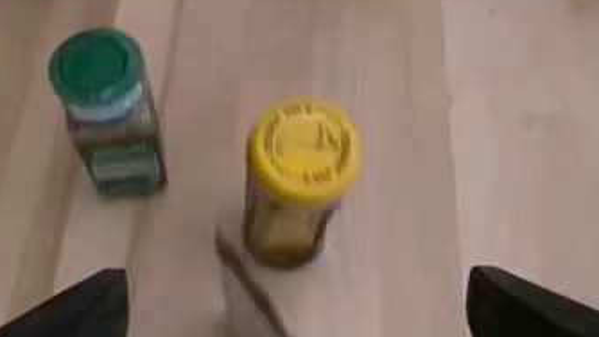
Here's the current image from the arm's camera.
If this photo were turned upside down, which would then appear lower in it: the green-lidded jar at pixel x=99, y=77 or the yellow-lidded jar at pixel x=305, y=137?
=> the green-lidded jar
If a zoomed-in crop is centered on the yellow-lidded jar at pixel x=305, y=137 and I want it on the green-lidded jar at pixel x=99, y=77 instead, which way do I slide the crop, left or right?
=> left
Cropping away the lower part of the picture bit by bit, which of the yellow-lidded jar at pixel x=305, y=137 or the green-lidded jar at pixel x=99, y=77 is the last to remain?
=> the green-lidded jar
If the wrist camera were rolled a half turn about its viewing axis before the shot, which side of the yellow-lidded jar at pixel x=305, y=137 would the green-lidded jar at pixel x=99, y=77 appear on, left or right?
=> right
